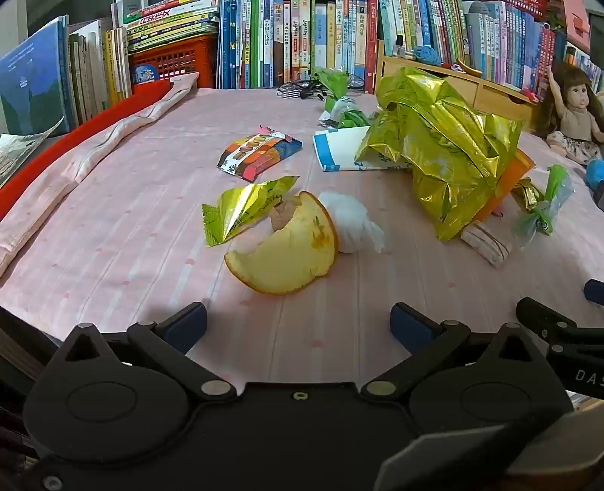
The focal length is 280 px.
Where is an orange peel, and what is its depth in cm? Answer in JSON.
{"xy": [290, 252], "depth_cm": 15.4}
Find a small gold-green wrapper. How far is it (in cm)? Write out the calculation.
Location: (245, 208)
Edge pixels: (203, 229), (293, 175)
Apparent size = √((293 − 203)² + (229 − 175)²) = 105 px
Real size ≈ 7.6 cm
Depth = focal length × real size / apparent size = 280 × 7.6 / 105 = 20.3 cm
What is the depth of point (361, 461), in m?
0.04
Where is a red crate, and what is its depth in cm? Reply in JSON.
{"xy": [178, 61], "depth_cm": 50.5}
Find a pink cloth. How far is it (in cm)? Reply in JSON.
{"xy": [124, 233], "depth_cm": 19.8}
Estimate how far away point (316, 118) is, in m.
0.38
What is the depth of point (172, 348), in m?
0.07
